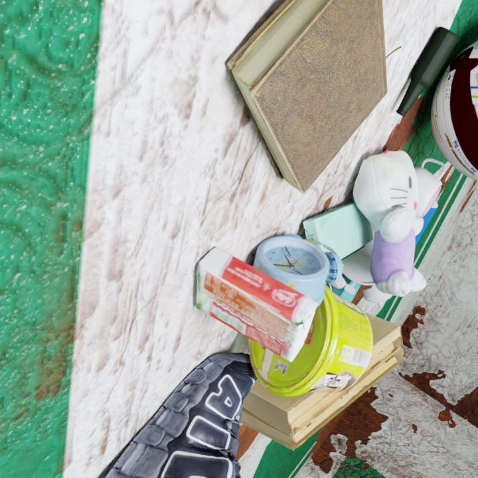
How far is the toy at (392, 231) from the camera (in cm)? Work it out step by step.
Endpoints: (381, 152), (397, 296)
Real span: about 20.7 cm
Apparent span = sqrt((397 - 381)^2 + (296 - 152)^2) = 145 px
Focal length: about 610 px
Depth = focal length * real span / apparent span = 610 * 20.7 / 145 = 87.1 cm
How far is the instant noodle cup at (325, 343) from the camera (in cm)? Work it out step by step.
Endpoints: (265, 386), (367, 316)
Real span: about 15.4 cm
Apparent span = sqrt((367 - 265)^2 + (386 - 316)^2) = 124 px
Depth = focal length * real span / apparent span = 610 * 15.4 / 124 = 75.8 cm
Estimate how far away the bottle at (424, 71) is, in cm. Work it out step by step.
Endpoints: (449, 30), (400, 114)
Real span: about 13.0 cm
Apparent span = sqrt((449 - 400)^2 + (114 - 30)^2) = 97 px
Depth = focal length * real span / apparent span = 610 * 13.0 / 97 = 81.8 cm
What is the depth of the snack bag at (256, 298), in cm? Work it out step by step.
Endpoints: (195, 269), (308, 334)
Real span: about 12.4 cm
Apparent span = sqrt((308 - 195)^2 + (334 - 269)^2) = 130 px
Depth = focal length * real span / apparent span = 610 * 12.4 / 130 = 58.2 cm
